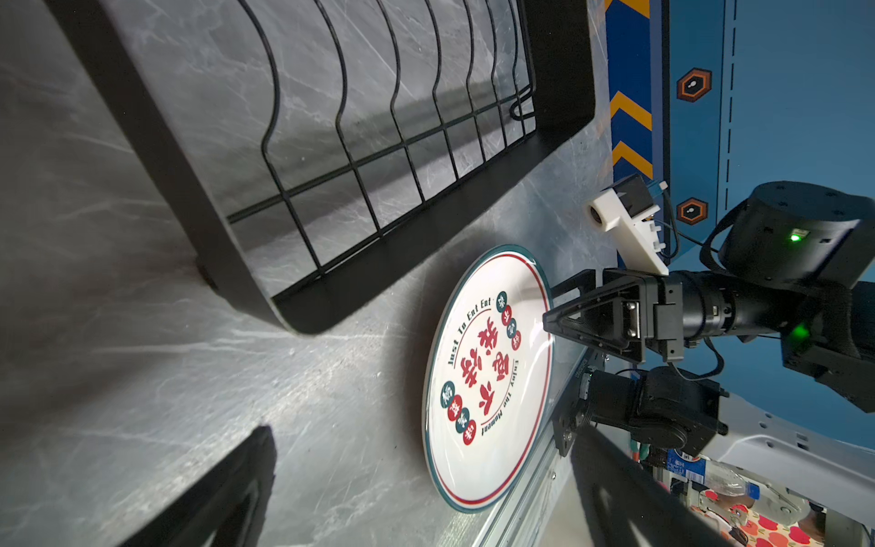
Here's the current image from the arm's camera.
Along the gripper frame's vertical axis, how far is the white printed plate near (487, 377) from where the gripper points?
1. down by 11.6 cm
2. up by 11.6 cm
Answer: 1
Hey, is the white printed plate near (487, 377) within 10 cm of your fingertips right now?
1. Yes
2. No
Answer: 2
